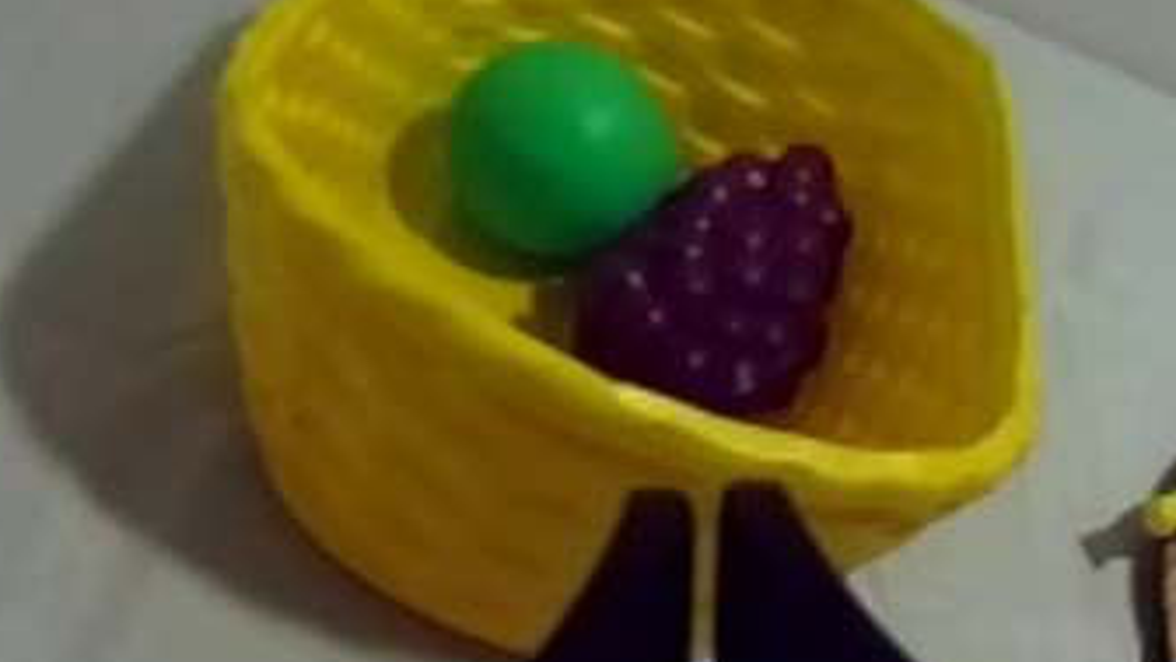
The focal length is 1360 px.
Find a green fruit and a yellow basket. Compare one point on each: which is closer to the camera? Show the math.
Green fruit: at (565, 166), depth ≈ 38.3 cm
Yellow basket: at (460, 450), depth ≈ 25.4 cm
Depths: 25.4 < 38.3
Closer to the camera: yellow basket
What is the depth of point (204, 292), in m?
0.358
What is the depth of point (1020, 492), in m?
0.397
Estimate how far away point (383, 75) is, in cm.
38.7
